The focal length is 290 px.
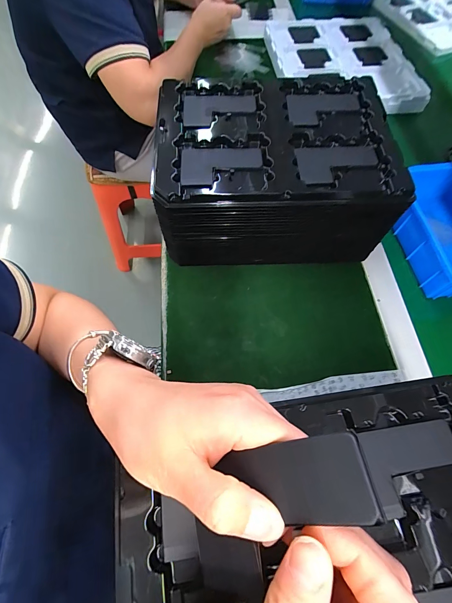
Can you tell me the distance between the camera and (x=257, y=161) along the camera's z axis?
34.7 cm

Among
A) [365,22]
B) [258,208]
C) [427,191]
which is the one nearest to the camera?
[258,208]

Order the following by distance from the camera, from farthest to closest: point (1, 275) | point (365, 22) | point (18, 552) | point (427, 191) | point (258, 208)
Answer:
point (365, 22) > point (427, 191) > point (258, 208) > point (1, 275) > point (18, 552)

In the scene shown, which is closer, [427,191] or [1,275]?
[1,275]

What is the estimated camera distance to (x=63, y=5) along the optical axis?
468mm

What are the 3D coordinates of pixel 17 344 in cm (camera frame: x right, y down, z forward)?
(-17.9, 3.6, 24.9)

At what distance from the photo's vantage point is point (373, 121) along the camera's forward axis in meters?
0.362

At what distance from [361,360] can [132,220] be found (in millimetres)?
1361

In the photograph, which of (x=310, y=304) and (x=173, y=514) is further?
(x=310, y=304)

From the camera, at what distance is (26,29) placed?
559 millimetres

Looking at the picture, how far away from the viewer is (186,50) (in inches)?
24.96

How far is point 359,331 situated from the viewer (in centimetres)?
39.6

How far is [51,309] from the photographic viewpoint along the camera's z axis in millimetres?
299

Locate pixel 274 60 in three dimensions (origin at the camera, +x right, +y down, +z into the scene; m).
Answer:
(0.110, -0.547, 0.659)

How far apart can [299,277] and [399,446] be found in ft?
0.808

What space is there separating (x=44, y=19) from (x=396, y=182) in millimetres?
650

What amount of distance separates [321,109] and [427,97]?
35.7cm

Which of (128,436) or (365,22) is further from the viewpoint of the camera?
(365,22)

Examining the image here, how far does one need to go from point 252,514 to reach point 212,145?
36.3cm

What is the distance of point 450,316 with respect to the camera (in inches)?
18.30

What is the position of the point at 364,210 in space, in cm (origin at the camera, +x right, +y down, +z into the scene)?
(16.2, -10.6, 34.1)

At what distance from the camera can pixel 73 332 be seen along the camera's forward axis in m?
0.278

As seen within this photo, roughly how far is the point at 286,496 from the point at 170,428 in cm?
6.2
